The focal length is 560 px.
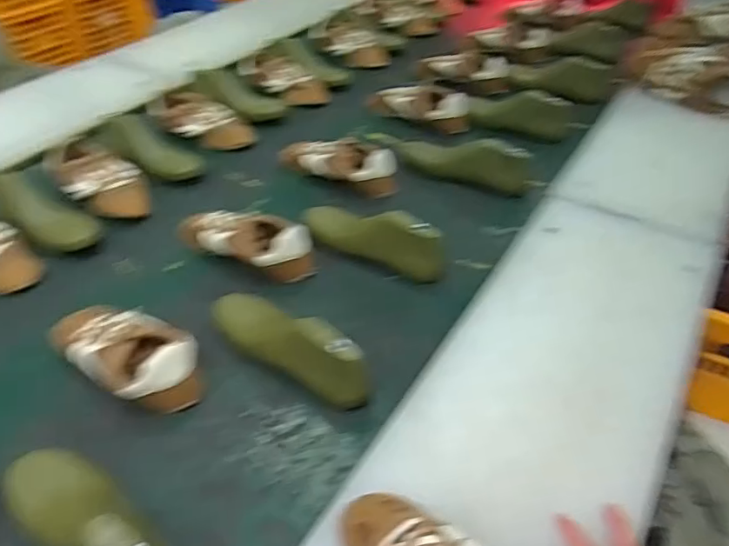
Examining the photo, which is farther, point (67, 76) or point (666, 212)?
point (67, 76)

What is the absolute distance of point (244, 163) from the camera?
1.039 m

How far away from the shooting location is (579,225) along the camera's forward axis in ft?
2.594

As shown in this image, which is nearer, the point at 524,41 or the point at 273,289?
the point at 273,289

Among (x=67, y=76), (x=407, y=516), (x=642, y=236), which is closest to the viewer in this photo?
(x=407, y=516)

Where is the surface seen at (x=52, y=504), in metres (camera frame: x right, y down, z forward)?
(-0.293, 0.218, 0.530)

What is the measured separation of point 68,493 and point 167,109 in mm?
781

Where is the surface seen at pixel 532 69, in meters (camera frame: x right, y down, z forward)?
(0.396, -0.480, 1.328)

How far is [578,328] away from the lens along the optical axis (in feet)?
2.229

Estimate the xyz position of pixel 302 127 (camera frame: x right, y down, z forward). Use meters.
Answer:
(-0.131, -0.306, 1.187)

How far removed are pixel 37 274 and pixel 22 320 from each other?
0.081m

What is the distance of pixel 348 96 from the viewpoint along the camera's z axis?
1.277 m

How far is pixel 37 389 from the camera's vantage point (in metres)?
0.663

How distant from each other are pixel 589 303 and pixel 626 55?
797mm

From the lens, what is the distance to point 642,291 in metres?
0.680

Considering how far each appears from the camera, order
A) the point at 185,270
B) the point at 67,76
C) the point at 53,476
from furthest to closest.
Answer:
the point at 67,76
the point at 185,270
the point at 53,476

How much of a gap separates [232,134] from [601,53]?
848 millimetres

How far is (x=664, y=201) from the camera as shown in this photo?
35.63 inches

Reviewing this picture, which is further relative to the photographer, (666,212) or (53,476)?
(666,212)

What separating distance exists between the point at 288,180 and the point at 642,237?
57.9 centimetres

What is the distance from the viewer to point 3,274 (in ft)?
2.609

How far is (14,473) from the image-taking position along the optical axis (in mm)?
537

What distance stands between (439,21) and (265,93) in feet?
2.165
